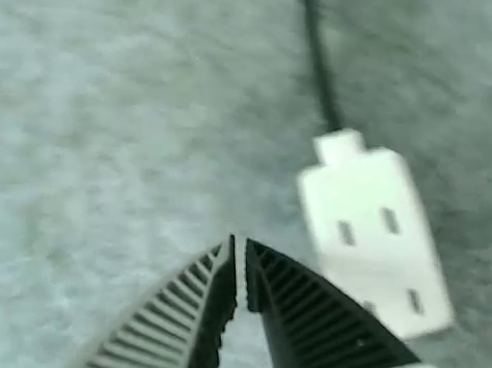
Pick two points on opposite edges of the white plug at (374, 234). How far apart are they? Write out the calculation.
Physical size ≈ 2.9 cm
Opposite edges: (318, 252), (425, 219)
Size in pixels = √((425 - 318)² + (252 - 219)²) = 112 px
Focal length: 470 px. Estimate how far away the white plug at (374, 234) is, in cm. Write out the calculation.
Distance = focal length × physical size / size in pixels = 470 × 2.9 / 112 = 12.2 cm
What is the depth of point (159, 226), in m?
0.15
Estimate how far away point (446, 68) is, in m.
0.14
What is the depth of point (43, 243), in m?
0.15
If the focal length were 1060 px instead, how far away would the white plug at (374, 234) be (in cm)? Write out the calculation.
Distance = focal length × physical size / size in pixels = 1060 × 2.9 / 112 = 27.4 cm
